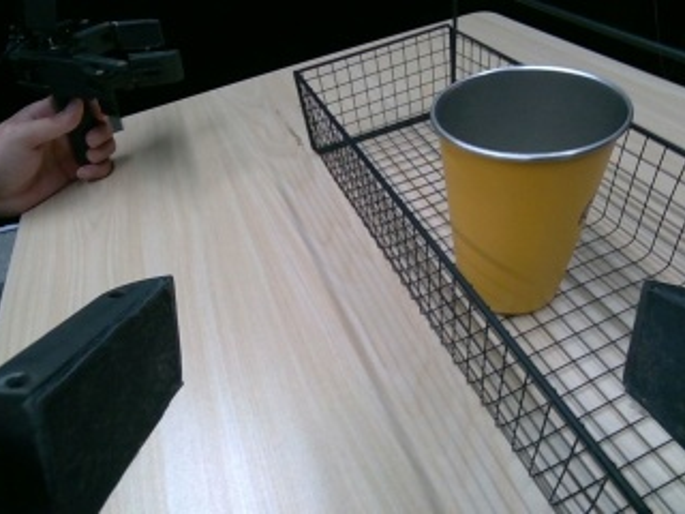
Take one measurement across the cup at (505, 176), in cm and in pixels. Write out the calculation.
Actual span ~ 7.0 cm
Edges: (441, 149), (584, 211)
Apparent span = sqrt((584 - 441)**2 + (211 - 149)**2) = 156 px
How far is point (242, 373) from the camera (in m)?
0.267
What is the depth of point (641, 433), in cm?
21.0
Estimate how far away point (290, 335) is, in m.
0.282
